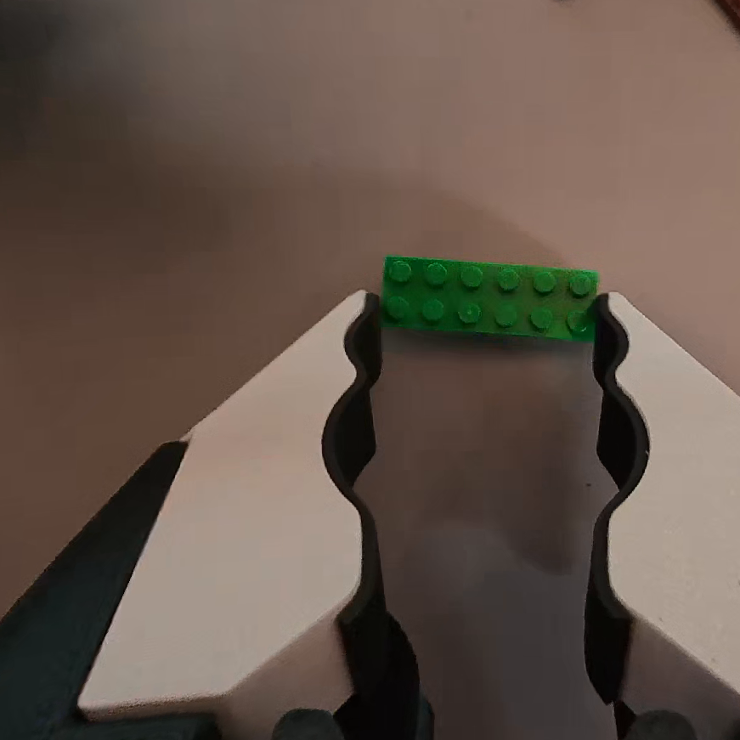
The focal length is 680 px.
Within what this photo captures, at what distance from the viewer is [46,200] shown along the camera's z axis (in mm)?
194

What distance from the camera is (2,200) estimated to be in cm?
19.7

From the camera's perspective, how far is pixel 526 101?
0.571 ft

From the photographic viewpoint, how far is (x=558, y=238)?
6.41 inches

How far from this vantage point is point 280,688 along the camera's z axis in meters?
0.069

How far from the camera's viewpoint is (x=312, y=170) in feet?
0.594
